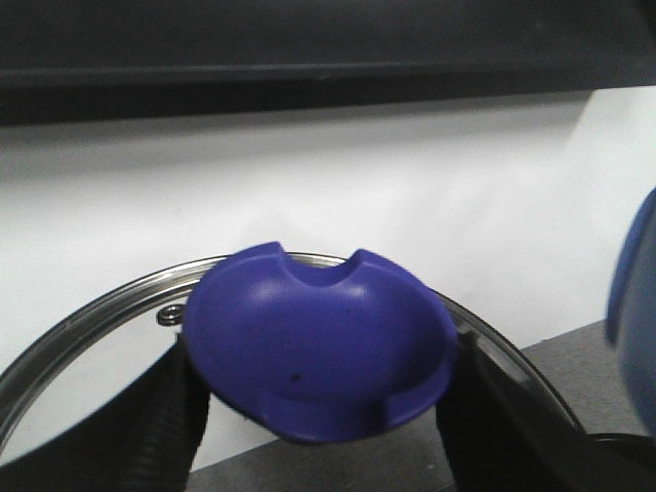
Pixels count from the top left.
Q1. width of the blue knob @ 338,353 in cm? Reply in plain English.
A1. The physical width of the blue knob @ 338,353 comes out to 5.5 cm.

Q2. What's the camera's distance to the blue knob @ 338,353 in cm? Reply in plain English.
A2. Looking through the camera, the blue knob @ 338,353 is about 11.8 cm away.

